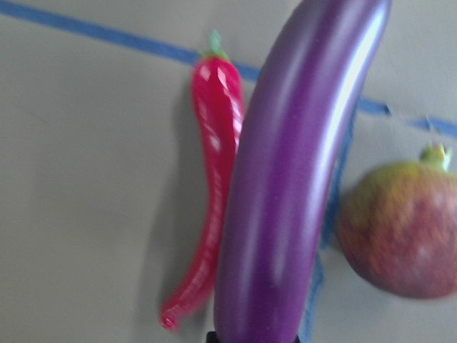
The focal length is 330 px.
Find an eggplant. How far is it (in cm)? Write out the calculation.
Location: (308, 87)
Endpoints: (238, 152), (330, 178)
Span in pixels = √((330 - 238)² + (178 - 152)²) = 96 px
Real span ≈ 3.3 cm
Depth = focal length × real span / span in pixels = 330 × 3.3 / 96 = 11.3 cm
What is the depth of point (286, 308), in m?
0.116
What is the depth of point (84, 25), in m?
0.225
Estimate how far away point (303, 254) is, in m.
0.114
